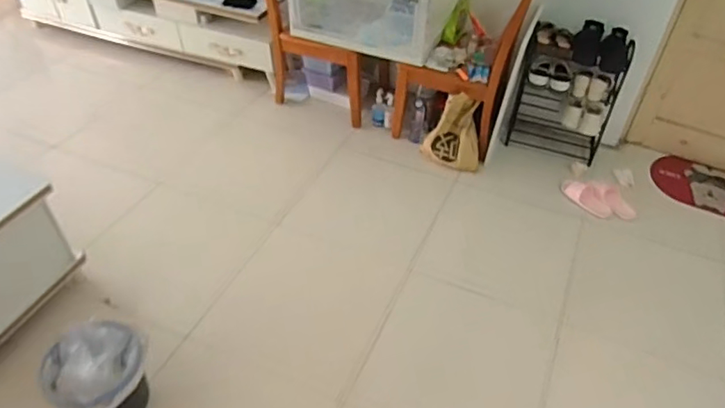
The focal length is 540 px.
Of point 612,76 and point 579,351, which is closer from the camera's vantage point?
point 579,351

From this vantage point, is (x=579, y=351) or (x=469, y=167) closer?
(x=579, y=351)

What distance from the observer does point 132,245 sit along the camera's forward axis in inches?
85.40

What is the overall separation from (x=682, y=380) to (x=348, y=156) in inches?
65.61

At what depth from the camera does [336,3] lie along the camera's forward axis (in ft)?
8.598

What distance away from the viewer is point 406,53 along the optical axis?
244.3 centimetres

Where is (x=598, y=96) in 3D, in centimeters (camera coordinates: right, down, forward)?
(108.4, -49.5, 241.2)

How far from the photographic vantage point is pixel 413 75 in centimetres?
259.8

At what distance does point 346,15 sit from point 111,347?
5.841 ft

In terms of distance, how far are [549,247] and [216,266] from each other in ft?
4.755

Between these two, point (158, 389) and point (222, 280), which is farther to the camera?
point (222, 280)

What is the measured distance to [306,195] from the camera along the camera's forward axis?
7.754 feet

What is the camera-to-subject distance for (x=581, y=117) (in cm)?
250.5

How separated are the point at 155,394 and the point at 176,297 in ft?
1.314

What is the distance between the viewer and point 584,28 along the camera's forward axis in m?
2.314

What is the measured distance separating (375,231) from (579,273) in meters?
0.912

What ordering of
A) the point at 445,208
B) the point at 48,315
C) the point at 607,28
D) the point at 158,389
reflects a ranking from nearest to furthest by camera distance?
the point at 158,389, the point at 48,315, the point at 607,28, the point at 445,208

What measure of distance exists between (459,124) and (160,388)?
5.432ft

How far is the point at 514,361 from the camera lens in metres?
1.857

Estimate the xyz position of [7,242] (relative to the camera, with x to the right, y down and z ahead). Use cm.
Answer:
(-115.4, 12.6, 187.2)

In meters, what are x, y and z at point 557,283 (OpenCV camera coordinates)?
(0.851, 0.347, 2.307)

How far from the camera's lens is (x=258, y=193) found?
2343 millimetres

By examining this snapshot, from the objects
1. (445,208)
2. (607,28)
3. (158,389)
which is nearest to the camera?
(158,389)
